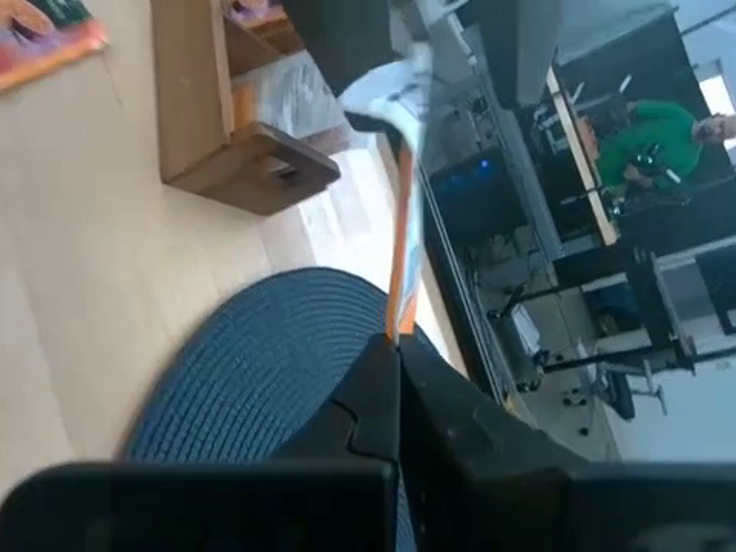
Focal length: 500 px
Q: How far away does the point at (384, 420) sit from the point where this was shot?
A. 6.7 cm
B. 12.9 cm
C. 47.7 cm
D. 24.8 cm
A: A.
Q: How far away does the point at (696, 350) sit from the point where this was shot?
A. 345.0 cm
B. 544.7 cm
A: A.
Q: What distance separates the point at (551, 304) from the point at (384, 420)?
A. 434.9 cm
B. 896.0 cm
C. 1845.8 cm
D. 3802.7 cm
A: A.
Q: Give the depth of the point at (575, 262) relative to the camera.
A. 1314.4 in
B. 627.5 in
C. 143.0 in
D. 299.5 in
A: C.
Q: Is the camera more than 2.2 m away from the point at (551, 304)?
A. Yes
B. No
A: A.
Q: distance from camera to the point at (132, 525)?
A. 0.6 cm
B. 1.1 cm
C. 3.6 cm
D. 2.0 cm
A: C.
